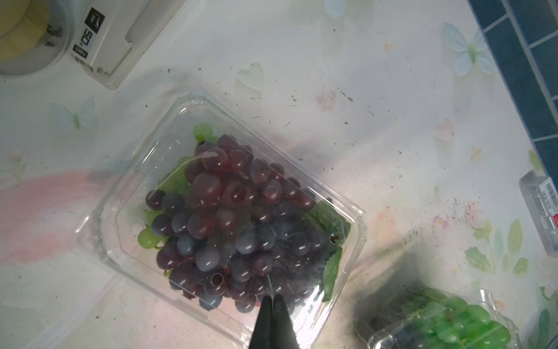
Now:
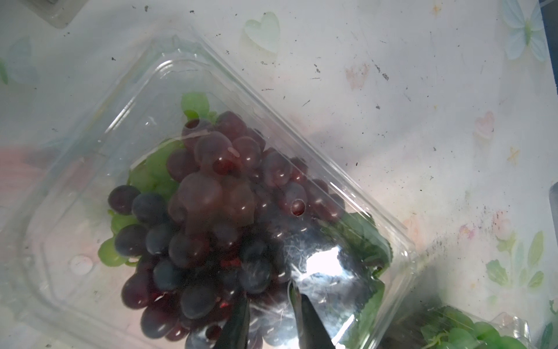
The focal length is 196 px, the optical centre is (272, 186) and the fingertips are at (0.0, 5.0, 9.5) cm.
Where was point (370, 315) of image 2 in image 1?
[331, 270]
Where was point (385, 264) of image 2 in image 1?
[342, 233]
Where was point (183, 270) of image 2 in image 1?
[197, 240]
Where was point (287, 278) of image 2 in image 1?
[270, 246]
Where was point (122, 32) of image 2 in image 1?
[153, 88]
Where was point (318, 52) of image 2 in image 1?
[293, 87]
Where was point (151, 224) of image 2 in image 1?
[174, 212]
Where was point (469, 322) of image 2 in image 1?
[443, 297]
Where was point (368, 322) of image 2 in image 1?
[330, 275]
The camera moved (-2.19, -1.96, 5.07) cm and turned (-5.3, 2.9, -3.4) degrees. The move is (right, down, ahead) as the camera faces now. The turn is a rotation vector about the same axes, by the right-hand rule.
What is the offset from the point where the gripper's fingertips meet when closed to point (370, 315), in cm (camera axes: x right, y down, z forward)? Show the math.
Match in image 1: (331, 270)
Lens distortion: small
Corrected for the turn = (331, 270) rotated by (5.3, -2.9, 3.4) degrees = (314, 251)
Shift in y = 251 − 315 = -64 px
Pixels from centre = 251 − 186 = 65 px
Depth = (focal length × move down − pixels from centre × move ahead) ÷ shift = (196 × (-1.96) − 65 × 5.07) ÷ (-64) = (-384.16 − 329.55) ÷ (-64) = -713.71 ÷ (-64) = 11.2 cm
Right of the camera ≈ 5.6 cm
Down from the camera ≈ 6.9 cm
From the fingertips = (right, down, depth) − fingertips = (5.6, 6.9, 11.2) − (0.0, 5.0, 9.5) = (5.6, 1.9, 1.7) cm
Would the fingertips close on that exact spot? no
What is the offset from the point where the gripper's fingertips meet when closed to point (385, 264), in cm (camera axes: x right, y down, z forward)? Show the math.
Match in image 1: (342, 233)
Lens distortion: small
Corrected for the turn = (342, 233) rotated by (5.3, -2.9, 3.4) degrees = (328, 217)
Shift in x = 328 − 385 = -57 px
Pixels from centre = 328 − 272 = 56 px
Depth = (focal length × move right − pixels from centre × move ahead) ÷ shift = (196 × (-2.19) − 56 × 5.07) ÷ (-57) = (-429.24 − 283.92) ÷ (-57) = -713.16 ÷ (-57) = 12.5 cm
Right of the camera ≈ 7.2 cm
Down from the camera ≈ 4.6 cm
From the fingertips = (right, down, depth) − fingertips = (7.2, 4.6, 12.5) − (0.0, 5.0, 9.5) = (7.2, -0.4, 3.0) cm
Would the fingertips close on that exact spot? no
